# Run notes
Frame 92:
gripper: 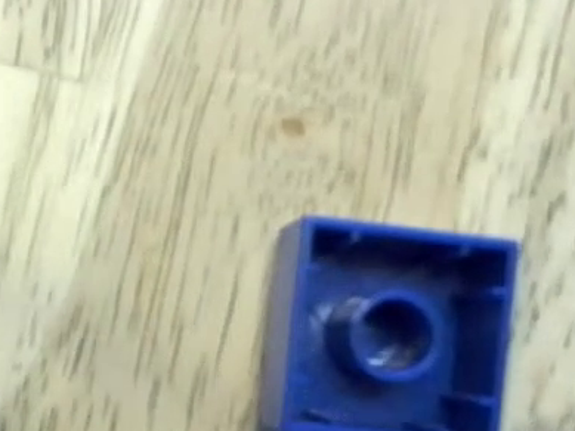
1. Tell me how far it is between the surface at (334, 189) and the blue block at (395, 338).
28 millimeters
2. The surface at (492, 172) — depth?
187 millimeters
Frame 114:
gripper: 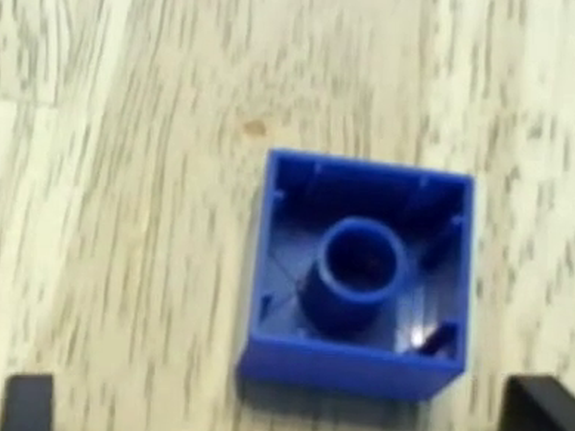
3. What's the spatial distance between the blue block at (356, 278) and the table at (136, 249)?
36 millimeters
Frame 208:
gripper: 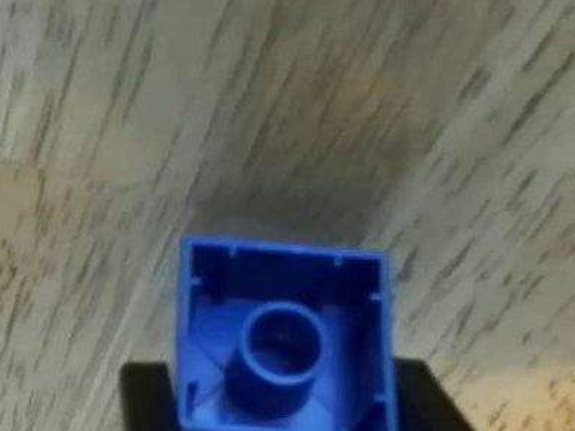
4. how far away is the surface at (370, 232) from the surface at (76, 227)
48 millimeters
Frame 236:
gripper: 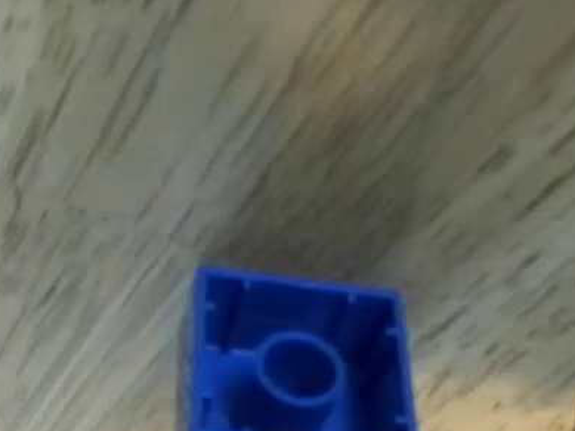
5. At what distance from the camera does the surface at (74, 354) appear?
183 millimeters
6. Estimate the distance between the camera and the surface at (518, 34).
138 millimeters
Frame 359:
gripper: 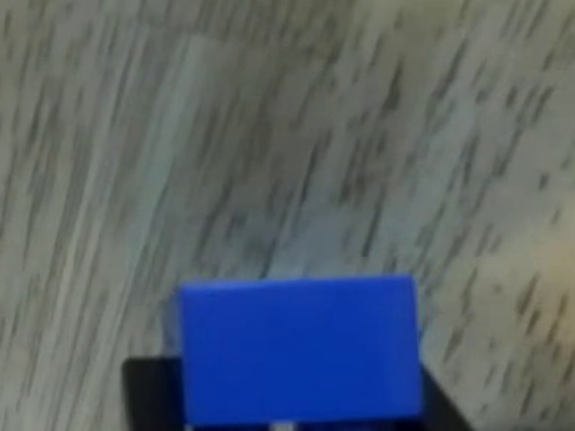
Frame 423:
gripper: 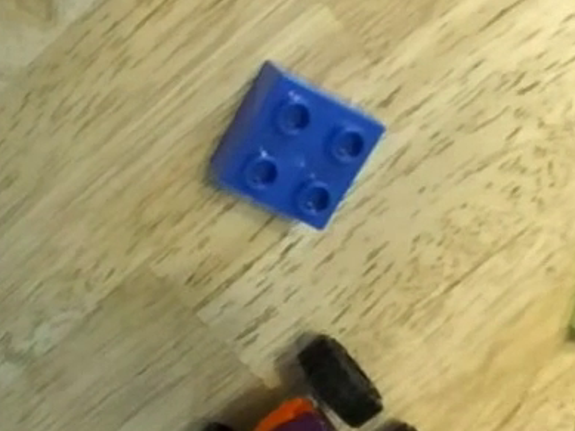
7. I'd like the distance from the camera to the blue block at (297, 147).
287 millimeters
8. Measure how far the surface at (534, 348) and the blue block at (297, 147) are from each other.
106 millimeters
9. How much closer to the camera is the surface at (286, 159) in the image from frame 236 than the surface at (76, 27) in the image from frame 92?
25 millimeters
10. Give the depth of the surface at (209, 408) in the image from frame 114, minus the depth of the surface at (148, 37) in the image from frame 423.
-116 millimeters
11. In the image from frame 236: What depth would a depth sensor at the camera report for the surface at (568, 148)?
152 millimeters
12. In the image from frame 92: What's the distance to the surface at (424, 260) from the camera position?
170 millimeters
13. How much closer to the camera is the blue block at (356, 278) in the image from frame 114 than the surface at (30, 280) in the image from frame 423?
130 millimeters
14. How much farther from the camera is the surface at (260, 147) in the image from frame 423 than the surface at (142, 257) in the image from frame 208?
103 millimeters
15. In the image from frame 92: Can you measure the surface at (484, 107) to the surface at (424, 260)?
32 millimeters
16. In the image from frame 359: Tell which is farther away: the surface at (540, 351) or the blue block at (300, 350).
The surface at (540, 351)
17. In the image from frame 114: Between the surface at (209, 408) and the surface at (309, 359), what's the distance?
20 millimeters
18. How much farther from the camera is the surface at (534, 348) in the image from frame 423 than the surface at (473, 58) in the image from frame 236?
201 millimeters
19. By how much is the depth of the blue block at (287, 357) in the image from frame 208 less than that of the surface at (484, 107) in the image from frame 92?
25 millimeters
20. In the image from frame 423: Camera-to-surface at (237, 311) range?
320 millimeters
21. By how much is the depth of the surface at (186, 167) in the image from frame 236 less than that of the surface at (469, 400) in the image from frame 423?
191 millimeters
